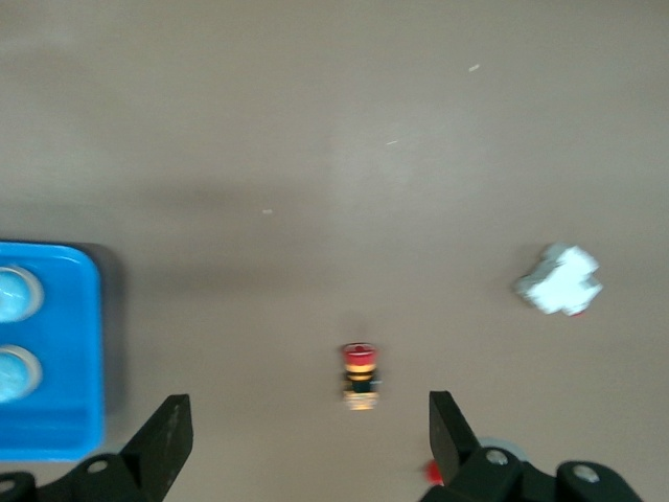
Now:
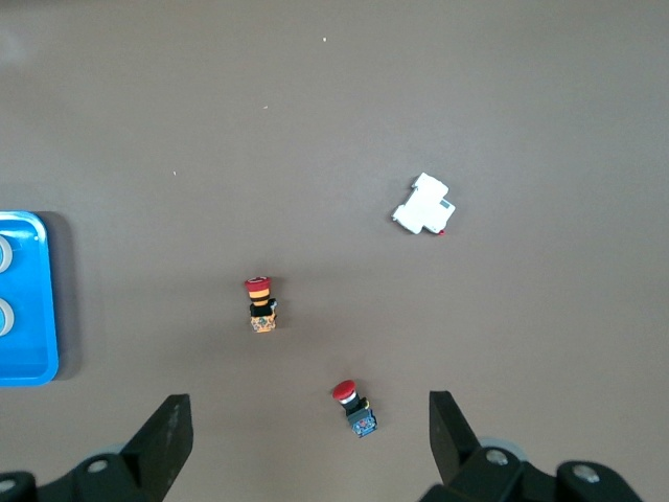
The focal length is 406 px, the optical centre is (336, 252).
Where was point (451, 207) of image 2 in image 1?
[597, 287]
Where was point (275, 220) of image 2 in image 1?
[384, 279]
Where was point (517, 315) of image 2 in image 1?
[628, 397]
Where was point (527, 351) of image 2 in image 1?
[631, 434]
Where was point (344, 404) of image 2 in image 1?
hidden
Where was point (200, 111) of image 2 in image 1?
[307, 138]
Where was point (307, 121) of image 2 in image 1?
[438, 167]
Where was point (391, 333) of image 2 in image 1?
[495, 409]
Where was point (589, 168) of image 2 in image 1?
out of view
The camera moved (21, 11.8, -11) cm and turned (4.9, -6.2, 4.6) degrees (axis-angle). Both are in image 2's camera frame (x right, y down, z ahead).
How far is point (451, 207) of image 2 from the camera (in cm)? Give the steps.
Same point in image 1: (597, 287)
Lens distortion: small
Without the rotation = (597, 287) rotated by (-4.9, 6.2, -4.6) degrees = (671, 302)
Parallax in x = 671 - 451 = 220 px
Pixels from centre = 671 - 336 = 335 px
Depth = (focal length × move right - pixels from centre × move ahead) / parallax = (406 × 21 - 335 × (-11)) / 220 = (8526 - (-3685)) / 220 = 12211 / 220 = 55.5 cm
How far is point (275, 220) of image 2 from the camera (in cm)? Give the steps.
Same point in image 1: (384, 279)
Lens distortion: small
Without the rotation = (384, 279) rotated by (-4.9, 6.2, -4.6) degrees = (433, 309)
Parallax in x = 433 - 275 = 158 px
Pixels from centre = 433 - 336 = 97 px
Depth = (focal length × move right - pixels from centre × move ahead) / parallax = (406 × 21 - 97 × (-11)) / 158 = (8526 - (-1067)) / 158 = 9593 / 158 = 60.7 cm
